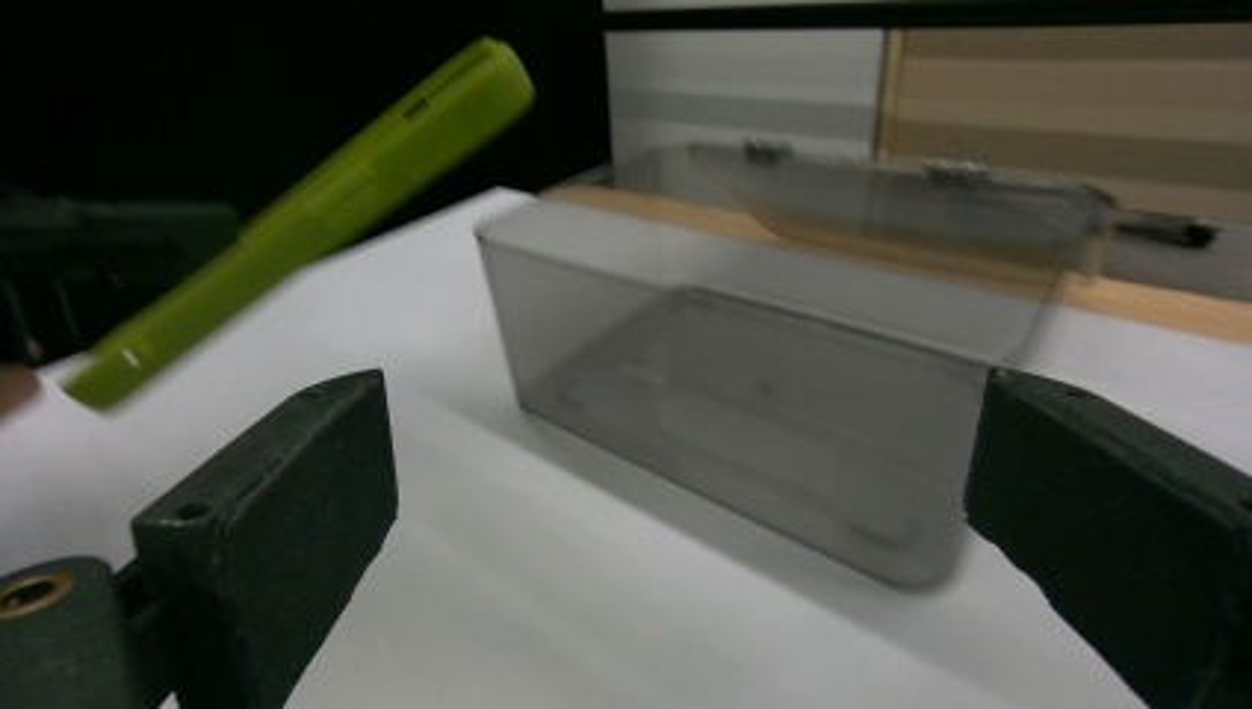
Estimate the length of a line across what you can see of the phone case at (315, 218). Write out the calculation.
Actual span ≈ 14.7 cm
Endpoints: (80, 400), (518, 63)
Apparent span = √((518 - 80)² + (400 - 63)²) = 553 px
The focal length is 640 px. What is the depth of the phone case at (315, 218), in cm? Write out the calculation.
Depth = focal length · actual span / apparent span = 640 · 14.7 / 553 = 17.0 cm
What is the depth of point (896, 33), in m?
1.264
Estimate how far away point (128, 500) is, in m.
0.305
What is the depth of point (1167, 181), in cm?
113.2
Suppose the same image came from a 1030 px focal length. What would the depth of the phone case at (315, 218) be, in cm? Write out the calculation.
Depth = focal length · actual span / apparent span = 1030 · 14.7 / 553 = 27.4 cm
